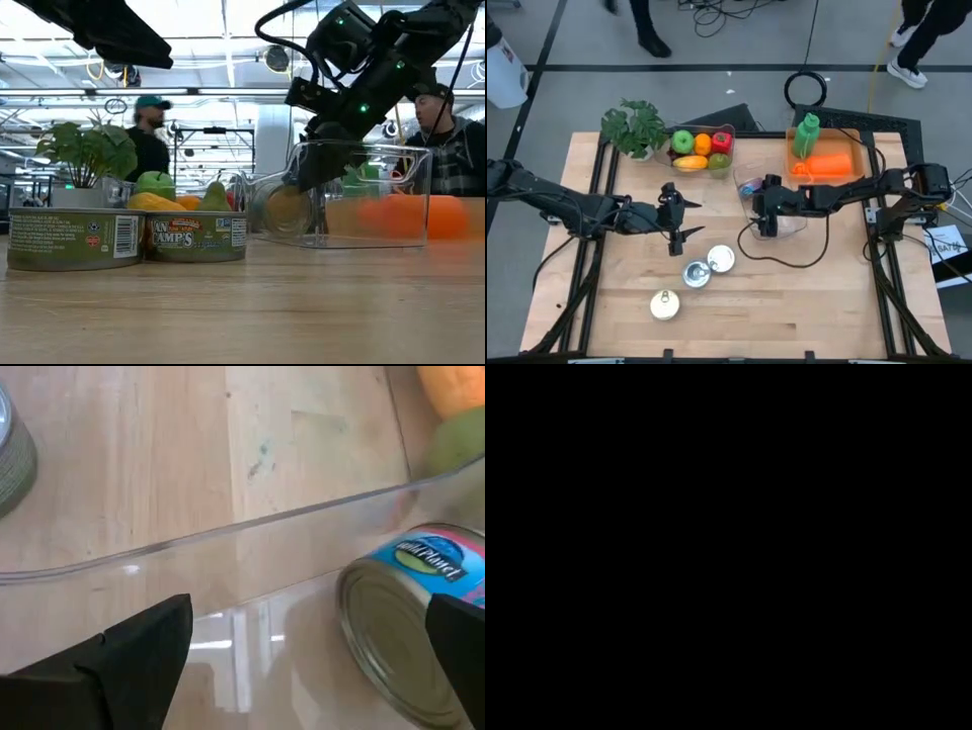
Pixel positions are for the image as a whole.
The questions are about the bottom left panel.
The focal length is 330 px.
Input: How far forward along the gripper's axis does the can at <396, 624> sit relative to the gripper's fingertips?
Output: Estimated 0.022 meters.
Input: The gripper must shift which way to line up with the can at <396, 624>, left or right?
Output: My answer: right.
